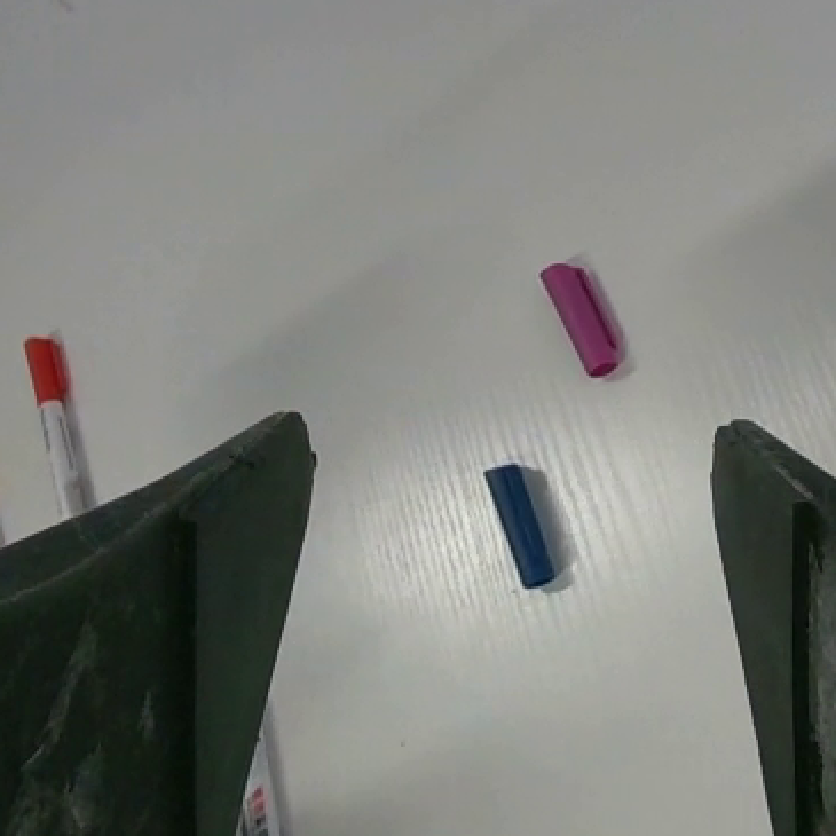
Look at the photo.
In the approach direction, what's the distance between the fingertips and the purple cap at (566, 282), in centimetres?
12.3

